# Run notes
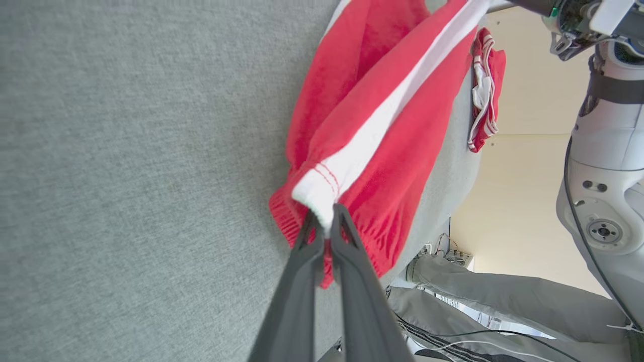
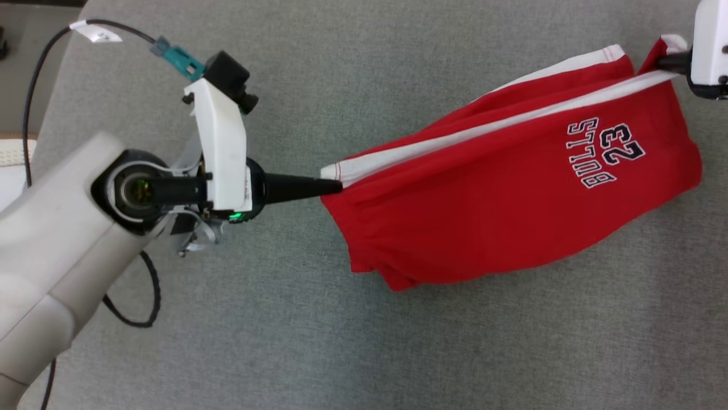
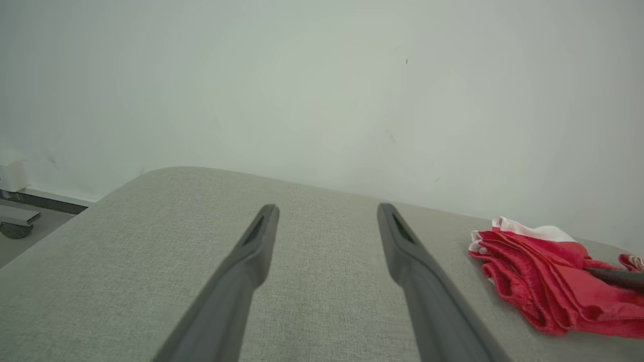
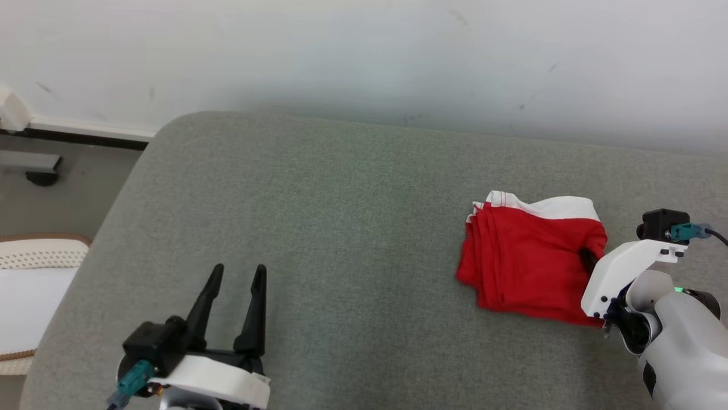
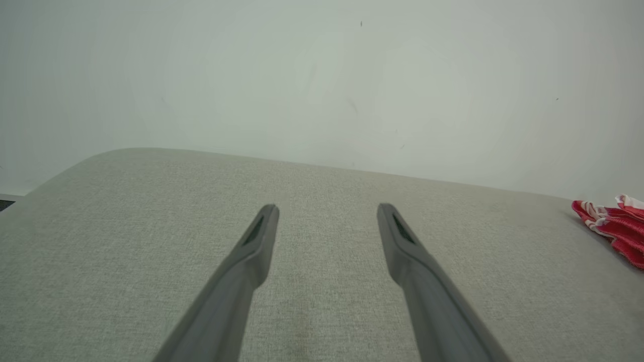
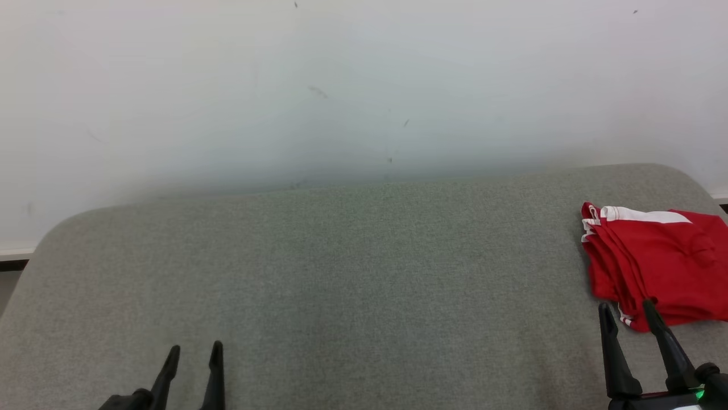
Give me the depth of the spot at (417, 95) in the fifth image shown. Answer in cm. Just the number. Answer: 57.6
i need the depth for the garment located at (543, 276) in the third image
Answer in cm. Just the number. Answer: 22.8
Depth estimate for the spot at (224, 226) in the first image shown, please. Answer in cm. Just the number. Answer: 13.9
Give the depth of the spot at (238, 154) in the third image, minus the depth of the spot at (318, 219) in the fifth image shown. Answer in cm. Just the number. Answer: 34.7
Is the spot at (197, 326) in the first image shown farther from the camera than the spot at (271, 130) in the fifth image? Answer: No
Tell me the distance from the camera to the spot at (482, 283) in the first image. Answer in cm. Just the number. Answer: 62.0
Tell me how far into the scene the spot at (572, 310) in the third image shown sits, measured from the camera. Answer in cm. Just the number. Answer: 20.3
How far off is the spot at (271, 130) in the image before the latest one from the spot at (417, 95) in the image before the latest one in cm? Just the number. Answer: 35.5
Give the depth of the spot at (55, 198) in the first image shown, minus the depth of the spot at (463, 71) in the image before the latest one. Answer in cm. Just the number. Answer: -46.2
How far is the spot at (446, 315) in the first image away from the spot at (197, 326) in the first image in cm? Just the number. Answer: 63.8
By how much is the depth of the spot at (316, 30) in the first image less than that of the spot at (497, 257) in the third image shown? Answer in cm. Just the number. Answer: 10.4
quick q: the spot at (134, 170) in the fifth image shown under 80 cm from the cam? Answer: Yes
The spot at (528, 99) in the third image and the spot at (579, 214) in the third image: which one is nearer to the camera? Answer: spot at (528, 99) in the third image
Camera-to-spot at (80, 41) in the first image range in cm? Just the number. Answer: 9.4
